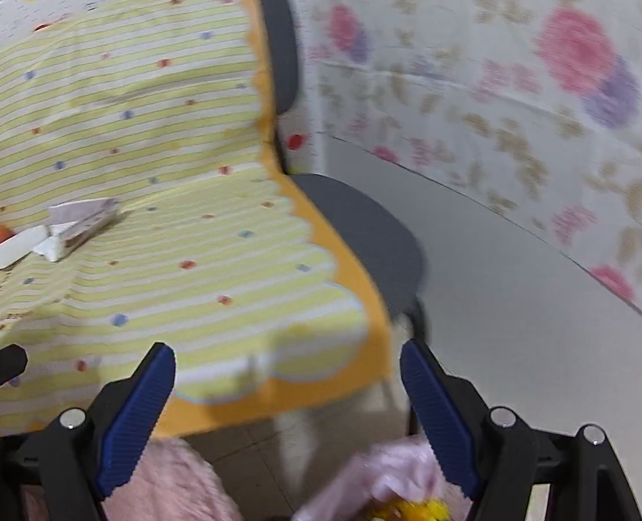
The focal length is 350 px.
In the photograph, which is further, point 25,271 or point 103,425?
point 25,271

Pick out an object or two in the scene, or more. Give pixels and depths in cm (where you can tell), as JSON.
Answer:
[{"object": "wall", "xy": [573, 70]}, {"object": "pink bag", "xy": [333, 519], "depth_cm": 33.1}]

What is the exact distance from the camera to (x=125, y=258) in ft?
1.199

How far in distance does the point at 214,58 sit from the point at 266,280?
360 millimetres

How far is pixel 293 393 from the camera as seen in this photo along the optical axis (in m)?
0.260

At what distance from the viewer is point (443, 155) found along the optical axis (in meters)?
0.562

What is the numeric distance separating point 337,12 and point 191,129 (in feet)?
1.387

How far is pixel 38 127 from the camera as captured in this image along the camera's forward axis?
37.8 centimetres

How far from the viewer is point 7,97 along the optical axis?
336mm

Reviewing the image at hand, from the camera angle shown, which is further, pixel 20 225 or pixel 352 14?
pixel 352 14

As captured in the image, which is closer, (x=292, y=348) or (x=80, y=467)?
(x=80, y=467)

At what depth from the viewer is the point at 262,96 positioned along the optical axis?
498 mm

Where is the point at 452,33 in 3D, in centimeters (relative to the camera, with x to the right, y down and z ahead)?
(20.9, -34.1, 43.3)

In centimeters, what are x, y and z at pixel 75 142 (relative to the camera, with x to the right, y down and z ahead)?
(-36.6, -18.1, 41.9)

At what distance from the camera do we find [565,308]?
0.436 meters

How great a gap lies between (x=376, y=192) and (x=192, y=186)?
410 millimetres

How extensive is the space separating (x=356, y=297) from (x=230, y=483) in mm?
518

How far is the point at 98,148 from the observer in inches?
17.37
